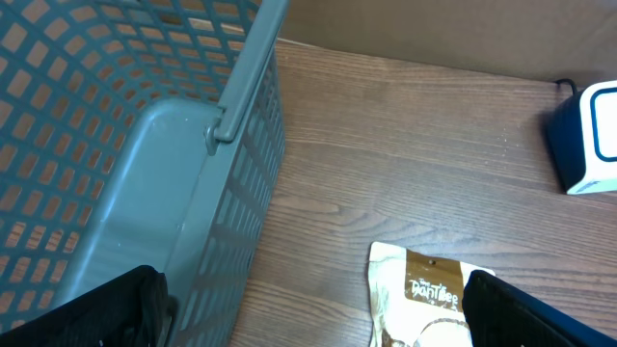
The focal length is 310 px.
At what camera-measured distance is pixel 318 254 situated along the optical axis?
1.365 ft

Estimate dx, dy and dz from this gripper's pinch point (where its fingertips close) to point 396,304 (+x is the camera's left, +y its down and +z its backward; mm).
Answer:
(-100, 115, -262)

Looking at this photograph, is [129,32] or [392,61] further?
[392,61]

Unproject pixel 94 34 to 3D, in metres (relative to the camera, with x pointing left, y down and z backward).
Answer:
(0.238, -0.155, -0.343)

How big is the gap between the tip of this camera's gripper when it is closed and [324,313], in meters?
0.330

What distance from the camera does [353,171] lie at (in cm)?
44.8

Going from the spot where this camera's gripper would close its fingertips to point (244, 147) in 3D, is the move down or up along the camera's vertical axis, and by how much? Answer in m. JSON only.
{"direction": "up", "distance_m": 0.054}

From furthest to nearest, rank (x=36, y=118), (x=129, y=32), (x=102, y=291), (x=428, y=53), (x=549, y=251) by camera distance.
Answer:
(x=428, y=53) → (x=549, y=251) → (x=129, y=32) → (x=36, y=118) → (x=102, y=291)

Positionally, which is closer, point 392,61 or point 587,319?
point 587,319

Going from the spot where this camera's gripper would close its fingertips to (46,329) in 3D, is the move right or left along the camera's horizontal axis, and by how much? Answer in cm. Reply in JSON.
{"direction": "left", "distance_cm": 4.9}

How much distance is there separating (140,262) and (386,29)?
1.538 feet

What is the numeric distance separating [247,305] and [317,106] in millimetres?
301

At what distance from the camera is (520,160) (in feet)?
1.414

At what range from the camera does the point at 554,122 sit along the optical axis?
41.4cm

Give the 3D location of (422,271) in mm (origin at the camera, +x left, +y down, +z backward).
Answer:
(-135, 117, -376)

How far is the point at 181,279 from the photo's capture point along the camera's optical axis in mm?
149

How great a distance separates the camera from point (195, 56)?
1.241 feet

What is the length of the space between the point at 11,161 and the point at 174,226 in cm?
18.4

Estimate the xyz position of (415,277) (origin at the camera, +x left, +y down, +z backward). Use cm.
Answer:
(-12.4, 12.2, -37.1)

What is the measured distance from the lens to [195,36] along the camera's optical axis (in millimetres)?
321

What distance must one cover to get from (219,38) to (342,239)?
282 mm

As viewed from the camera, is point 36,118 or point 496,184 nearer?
point 36,118

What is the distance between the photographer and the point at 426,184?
0.432 metres

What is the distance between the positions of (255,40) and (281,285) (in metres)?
0.313

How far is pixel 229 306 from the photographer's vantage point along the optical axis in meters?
0.321

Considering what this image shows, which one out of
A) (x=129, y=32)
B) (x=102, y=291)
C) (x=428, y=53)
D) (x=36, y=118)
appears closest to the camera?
(x=102, y=291)

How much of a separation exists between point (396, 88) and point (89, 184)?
44.9cm
